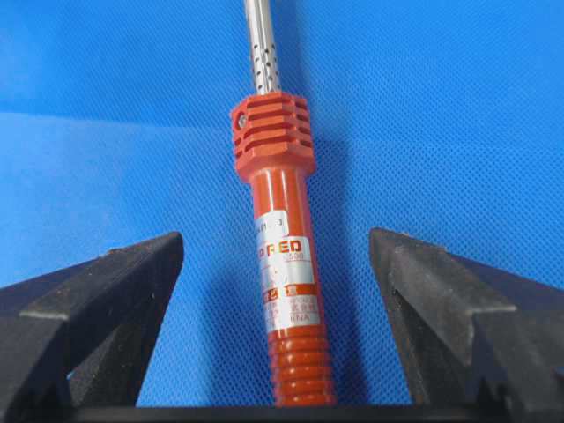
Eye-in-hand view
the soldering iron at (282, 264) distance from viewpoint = 15.1 centimetres
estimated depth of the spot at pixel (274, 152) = 15.9 centimetres
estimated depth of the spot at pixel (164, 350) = 17.1 centimetres
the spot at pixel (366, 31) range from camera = 20.5 centimetres
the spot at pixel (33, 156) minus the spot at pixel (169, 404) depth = 4.0 centimetres
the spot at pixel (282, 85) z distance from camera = 20.1 centimetres
